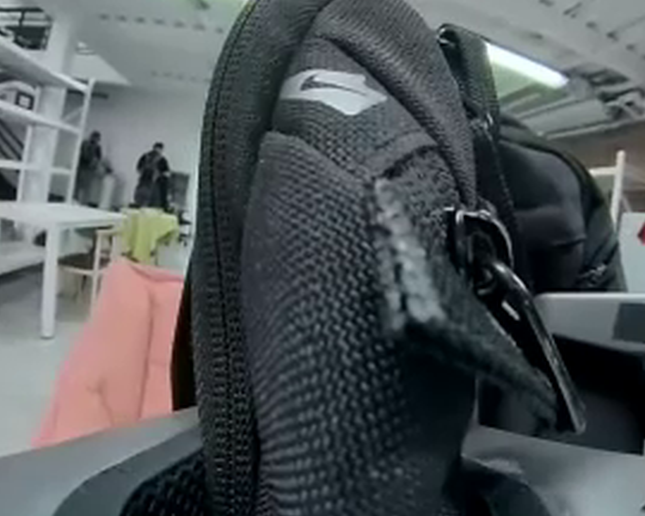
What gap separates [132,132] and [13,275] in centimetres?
341.5

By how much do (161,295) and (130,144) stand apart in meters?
5.525

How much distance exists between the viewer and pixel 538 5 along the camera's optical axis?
216.7 cm

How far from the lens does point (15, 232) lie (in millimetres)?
3214

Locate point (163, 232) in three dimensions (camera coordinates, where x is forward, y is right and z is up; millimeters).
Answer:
(3344, -1556, 233)

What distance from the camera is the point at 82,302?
8.524 feet

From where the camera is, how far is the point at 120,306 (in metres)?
0.756

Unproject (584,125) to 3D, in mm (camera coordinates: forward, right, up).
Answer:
(3727, 3178, 1525)

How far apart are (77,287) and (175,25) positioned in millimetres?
3107

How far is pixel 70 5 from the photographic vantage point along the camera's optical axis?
9.375 feet

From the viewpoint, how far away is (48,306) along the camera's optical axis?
1.891m

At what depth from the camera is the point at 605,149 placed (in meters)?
3.497

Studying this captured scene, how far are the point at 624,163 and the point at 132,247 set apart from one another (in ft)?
14.867

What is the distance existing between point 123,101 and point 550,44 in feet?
19.219

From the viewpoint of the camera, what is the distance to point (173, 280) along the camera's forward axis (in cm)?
89.3

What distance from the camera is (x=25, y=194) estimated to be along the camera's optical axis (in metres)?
3.105

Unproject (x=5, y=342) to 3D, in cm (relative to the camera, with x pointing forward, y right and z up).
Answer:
(168.9, -185.5, -54.7)
